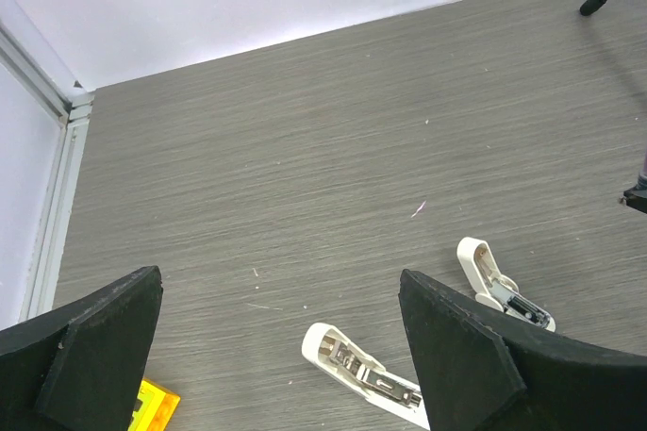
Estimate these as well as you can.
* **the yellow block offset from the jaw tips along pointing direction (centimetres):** 3.2
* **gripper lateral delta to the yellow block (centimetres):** left: 11.1
